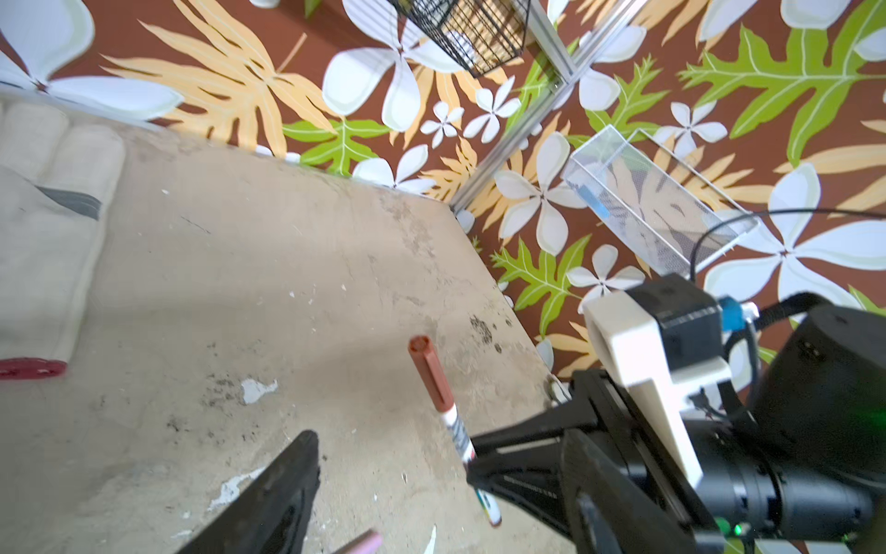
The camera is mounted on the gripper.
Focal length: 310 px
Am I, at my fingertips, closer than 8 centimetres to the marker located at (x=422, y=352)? yes
